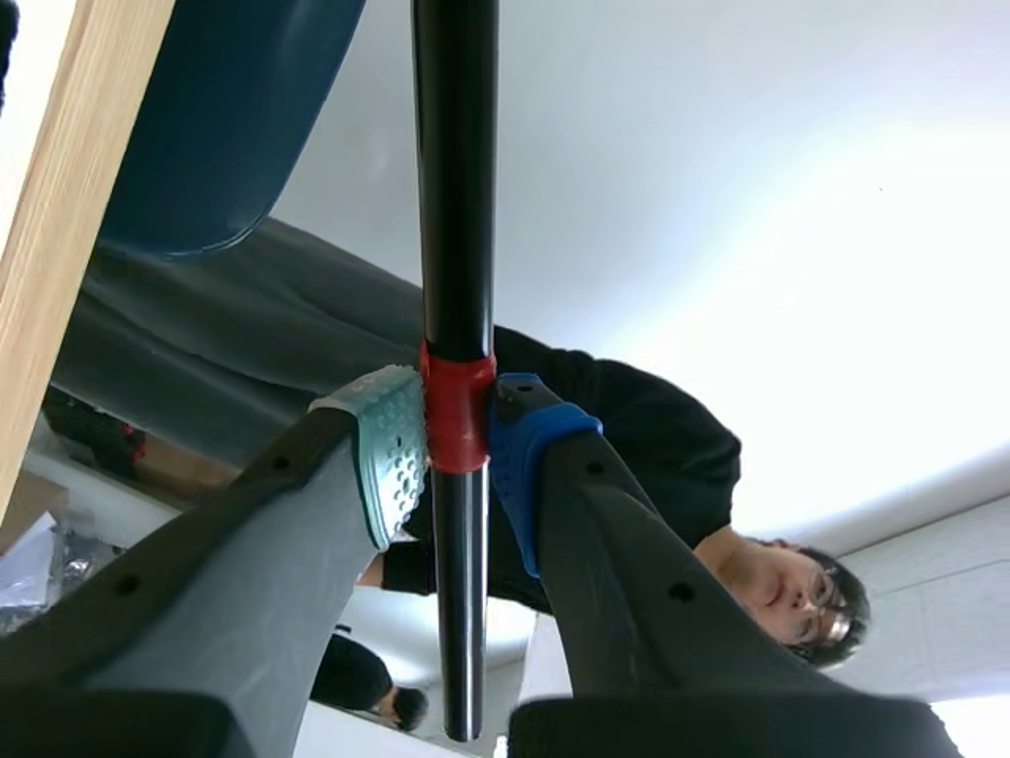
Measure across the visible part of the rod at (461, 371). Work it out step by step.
Real size ≈ 1.4 cm
Edges: (423, 371), (494, 371)
Size in the image = 494 - 423 = 71 px
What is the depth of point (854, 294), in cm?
146.0
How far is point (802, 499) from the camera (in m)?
2.022
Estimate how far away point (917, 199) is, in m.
1.285
